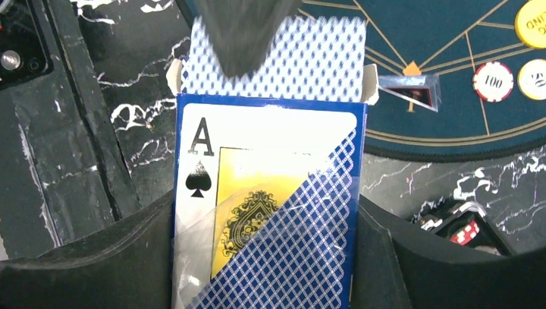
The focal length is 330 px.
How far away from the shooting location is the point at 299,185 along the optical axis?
0.359 ft

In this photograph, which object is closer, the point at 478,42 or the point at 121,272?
the point at 121,272

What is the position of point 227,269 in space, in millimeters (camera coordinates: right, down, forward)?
(-15, 39, 110)

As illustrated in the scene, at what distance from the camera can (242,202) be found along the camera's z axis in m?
0.11

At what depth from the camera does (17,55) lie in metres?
0.34

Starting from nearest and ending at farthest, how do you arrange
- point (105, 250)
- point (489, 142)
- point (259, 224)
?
point (105, 250), point (259, 224), point (489, 142)

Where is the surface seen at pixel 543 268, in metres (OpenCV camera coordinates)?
(0.033, 0.014, 0.040)

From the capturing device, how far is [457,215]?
0.996 ft

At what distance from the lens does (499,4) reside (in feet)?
1.11

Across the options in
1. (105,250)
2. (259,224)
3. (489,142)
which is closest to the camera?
(105,250)

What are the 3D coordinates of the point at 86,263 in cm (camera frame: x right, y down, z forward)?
(-3.6, 2.1, 6.2)

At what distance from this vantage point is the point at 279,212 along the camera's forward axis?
0.11 meters

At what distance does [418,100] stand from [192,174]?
0.29 m

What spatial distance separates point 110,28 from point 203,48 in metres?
0.29

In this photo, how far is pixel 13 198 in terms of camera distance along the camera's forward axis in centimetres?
33.9

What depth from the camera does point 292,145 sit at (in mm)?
110

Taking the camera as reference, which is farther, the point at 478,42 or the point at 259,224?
the point at 478,42

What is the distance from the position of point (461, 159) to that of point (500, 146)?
1.66 inches

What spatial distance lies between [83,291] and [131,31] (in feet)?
1.13

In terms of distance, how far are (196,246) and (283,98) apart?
58 millimetres

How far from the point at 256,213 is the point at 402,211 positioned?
27.1 centimetres

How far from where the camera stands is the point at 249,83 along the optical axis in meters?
0.11

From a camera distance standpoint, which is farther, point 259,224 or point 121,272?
point 259,224
